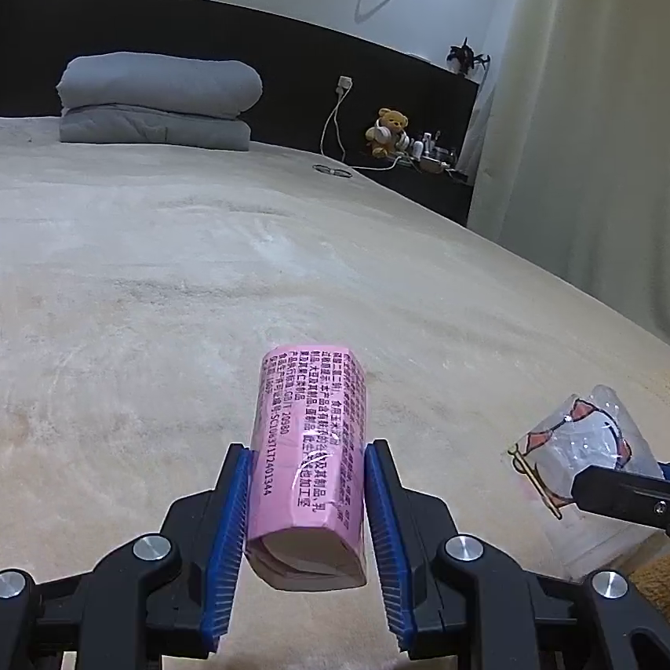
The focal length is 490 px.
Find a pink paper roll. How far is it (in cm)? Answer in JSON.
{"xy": [307, 501], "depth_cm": 9.8}
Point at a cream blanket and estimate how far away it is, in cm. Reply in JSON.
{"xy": [15, 349], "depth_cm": 31.8}
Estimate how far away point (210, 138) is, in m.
1.463
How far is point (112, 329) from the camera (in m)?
0.374
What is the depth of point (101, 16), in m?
1.457
